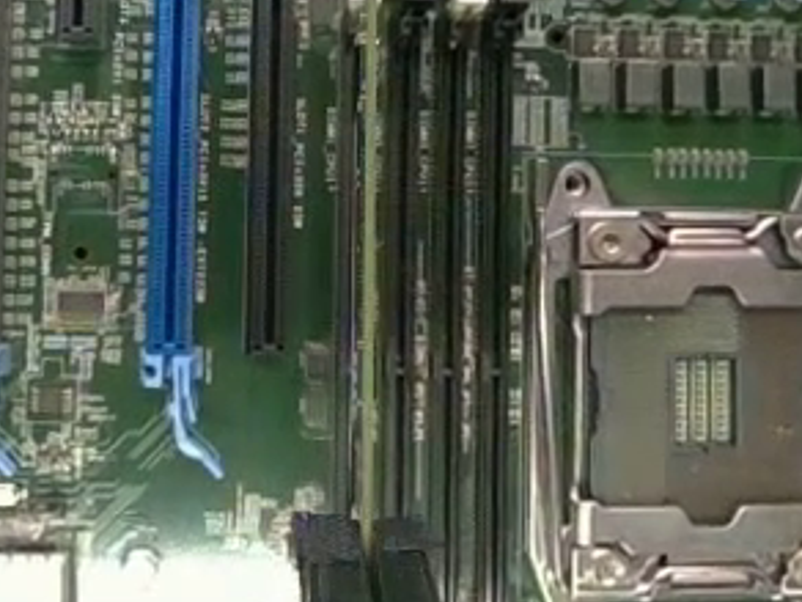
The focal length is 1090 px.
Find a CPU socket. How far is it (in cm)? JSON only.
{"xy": [712, 463], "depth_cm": 23.5}
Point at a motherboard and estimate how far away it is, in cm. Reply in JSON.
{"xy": [528, 149], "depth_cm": 23.9}
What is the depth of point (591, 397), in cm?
23.4
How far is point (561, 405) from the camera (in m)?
0.233
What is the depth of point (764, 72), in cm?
23.7
